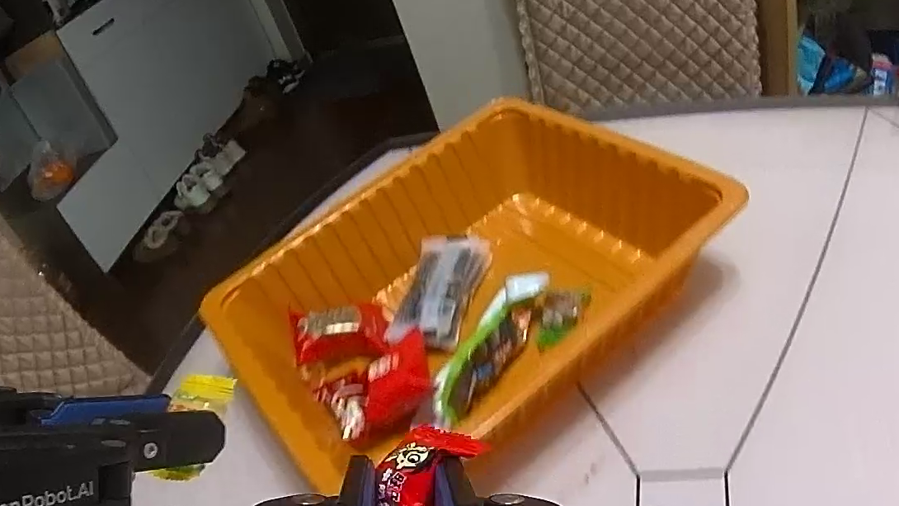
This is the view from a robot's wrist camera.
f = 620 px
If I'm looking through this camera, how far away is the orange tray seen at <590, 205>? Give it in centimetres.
Around 40.4 centimetres.
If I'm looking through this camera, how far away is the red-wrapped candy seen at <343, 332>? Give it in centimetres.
Around 37.4 centimetres.
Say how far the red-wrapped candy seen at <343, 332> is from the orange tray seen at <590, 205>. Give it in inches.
Around 7.4 inches.
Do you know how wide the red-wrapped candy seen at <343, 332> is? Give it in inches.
Around 1.3 inches.
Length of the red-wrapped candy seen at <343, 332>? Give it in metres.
Around 0.060 metres.
